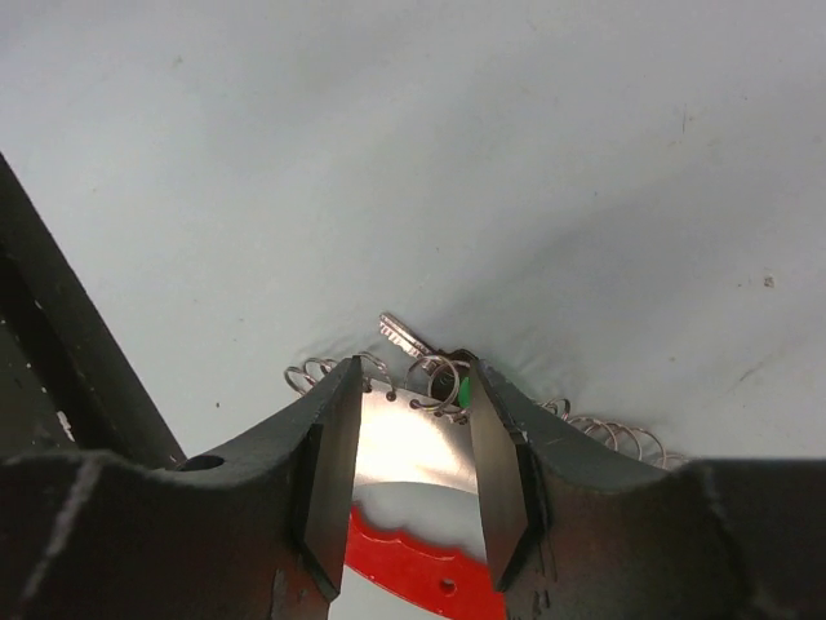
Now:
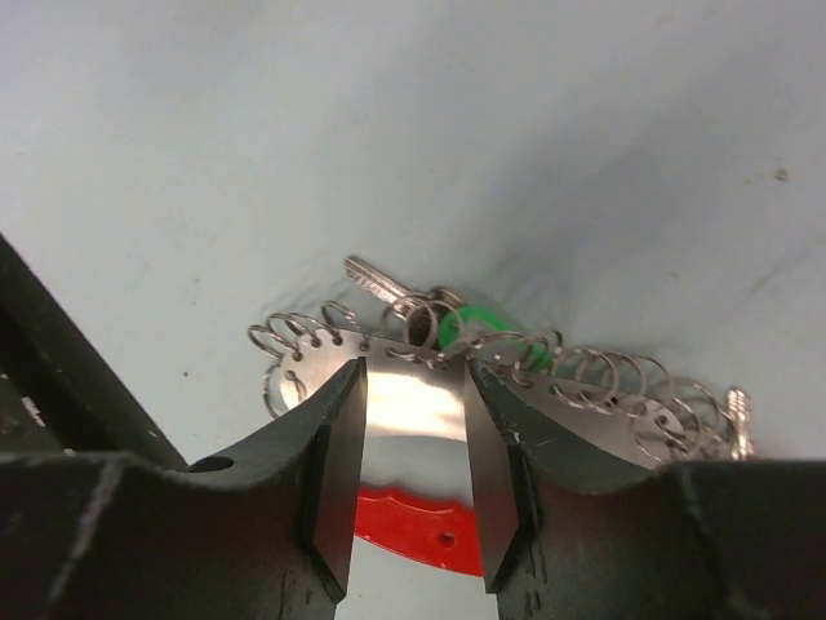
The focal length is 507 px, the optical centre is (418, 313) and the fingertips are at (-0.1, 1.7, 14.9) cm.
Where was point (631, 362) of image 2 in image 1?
[630, 433]
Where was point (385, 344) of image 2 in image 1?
[410, 396]
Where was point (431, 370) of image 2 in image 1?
[451, 423]
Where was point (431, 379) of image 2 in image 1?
[449, 430]
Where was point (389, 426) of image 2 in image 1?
[401, 471]
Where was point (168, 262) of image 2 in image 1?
[216, 301]
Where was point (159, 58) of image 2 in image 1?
[232, 127]
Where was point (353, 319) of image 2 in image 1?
[383, 369]
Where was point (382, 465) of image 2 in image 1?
[391, 509]
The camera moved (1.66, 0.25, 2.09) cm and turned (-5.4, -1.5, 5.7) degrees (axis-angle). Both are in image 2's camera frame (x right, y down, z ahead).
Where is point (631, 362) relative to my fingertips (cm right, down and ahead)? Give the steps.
In image 1: (630, 433)
Lens distortion: small
Without the rotation = (630, 433) rotated by (5.4, 1.5, -5.7) degrees = (651, 363)
Disparity in x = 651 - 631 = 20 px
Pixels from centre = 651 - 418 = 233 px
Depth = (focal length × move right - pixels from centre × move ahead) / disparity = (507 × 1.66 - 233 × 2.09) / 20 = (841.62 - 486.97) / 20 = 354.65 / 20 = 17.7 cm
Right of the camera = (x - centre x) × depth / focal length = (631 - 418) × 17.7 / 507 = 7.4 cm
Down from the camera = (y - centre y) × depth / focal length = (362 - 313) × 17.7 / 507 = 1.7 cm
Offset = (right, down, depth) - fingertips = (7.4, 1.7, 17.7) - (-0.1, 1.7, 14.9) = (7.5, 0.0, 2.8) cm
Would closing now pinch that exact spot? no
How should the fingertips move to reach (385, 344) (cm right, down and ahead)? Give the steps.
In image 1: (410, 396)
Lens distortion: small
Without the rotation = (410, 396) rotated by (5.4, 1.5, -5.7) degrees = (429, 347)
Disparity in x = 429 - 385 = 44 px
Pixels from centre = 429 - 418 = 11 px
Depth = (focal length × move right - pixels from centre × move ahead) / disparity = (507 × 1.66 - 11 × 2.09) / 44 = (841.62 - 22.99) / 44 = 818.63 / 44 = 18.6 cm
Right of the camera = (x - centre x) × depth / focal length = (385 - 418) × 18.6 / 507 = -1.2 cm
Down from the camera = (y - centre y) × depth / focal length = (344 - 313) × 18.6 / 507 = 1.1 cm
Offset = (right, down, depth) - fingertips = (-1.2, 1.1, 18.6) - (-0.1, 1.7, 14.9) = (-1.1, -0.6, 3.7) cm
Would closing now pinch that exact spot? no
